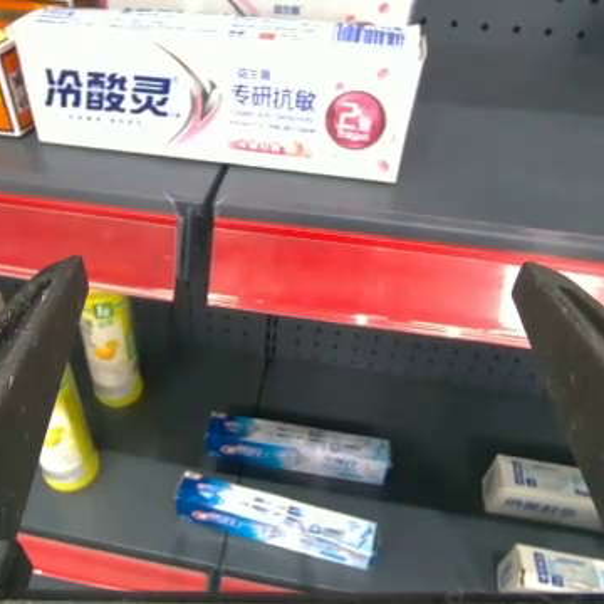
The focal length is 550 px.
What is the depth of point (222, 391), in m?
0.72
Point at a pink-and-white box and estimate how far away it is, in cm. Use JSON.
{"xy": [222, 93], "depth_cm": 27.0}
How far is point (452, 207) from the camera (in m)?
0.26
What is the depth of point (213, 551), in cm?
57.3
